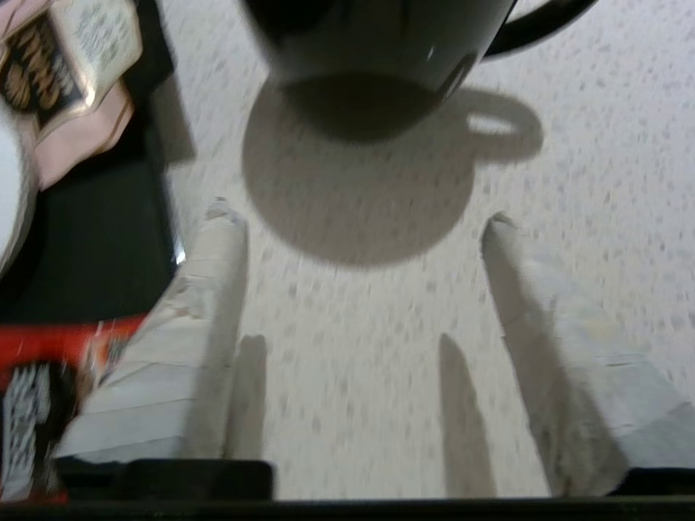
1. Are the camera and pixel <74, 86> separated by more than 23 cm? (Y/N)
N
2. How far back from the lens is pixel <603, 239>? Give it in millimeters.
about 179 mm
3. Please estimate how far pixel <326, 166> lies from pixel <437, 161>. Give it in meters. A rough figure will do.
about 0.04 m
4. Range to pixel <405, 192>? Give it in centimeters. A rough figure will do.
about 18 cm
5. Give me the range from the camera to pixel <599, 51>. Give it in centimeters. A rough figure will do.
about 20 cm
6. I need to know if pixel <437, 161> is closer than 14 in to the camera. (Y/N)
Y
